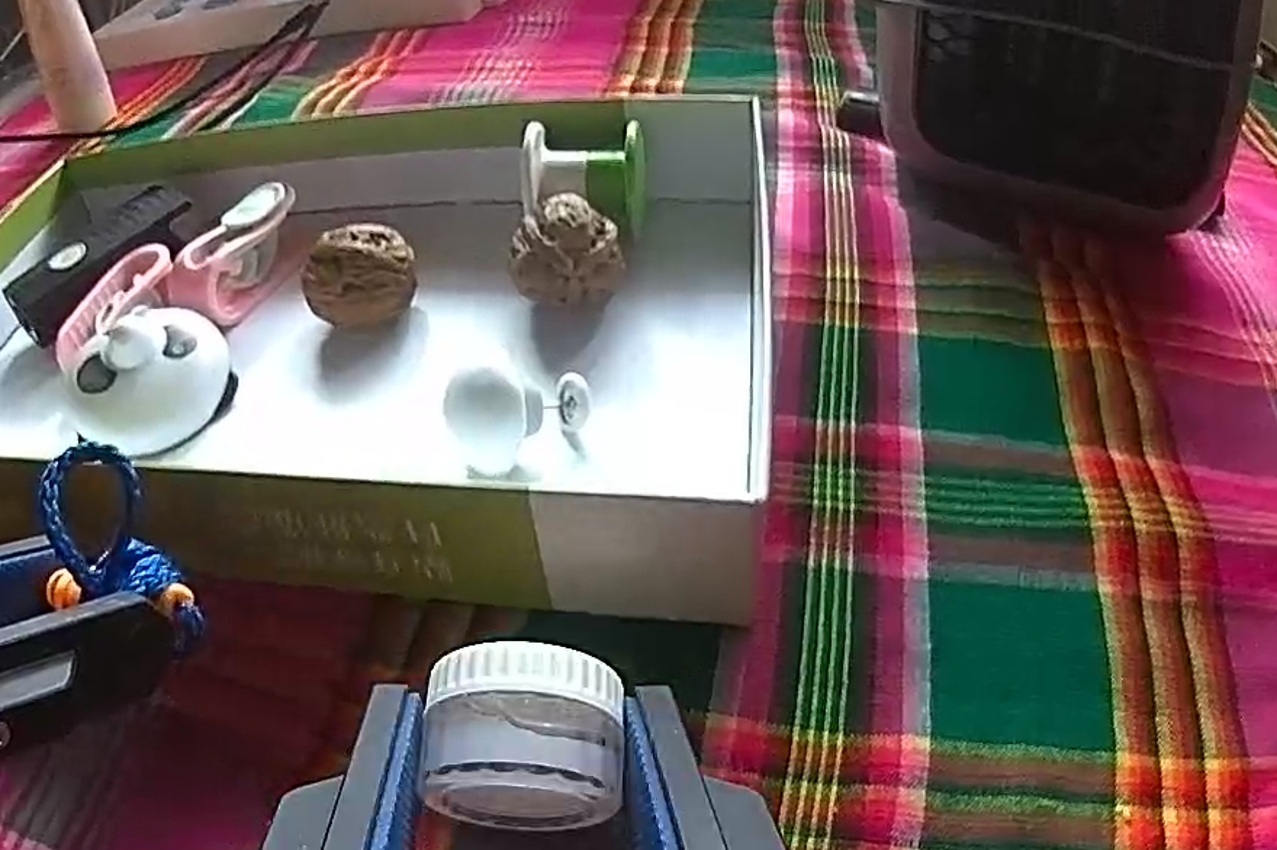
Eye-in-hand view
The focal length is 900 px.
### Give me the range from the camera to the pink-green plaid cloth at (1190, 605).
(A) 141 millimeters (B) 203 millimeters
A

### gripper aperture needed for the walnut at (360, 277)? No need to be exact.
29 millimeters

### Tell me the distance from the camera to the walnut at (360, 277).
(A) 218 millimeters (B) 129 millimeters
A

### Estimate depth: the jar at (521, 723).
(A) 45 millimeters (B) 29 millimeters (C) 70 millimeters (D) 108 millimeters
D

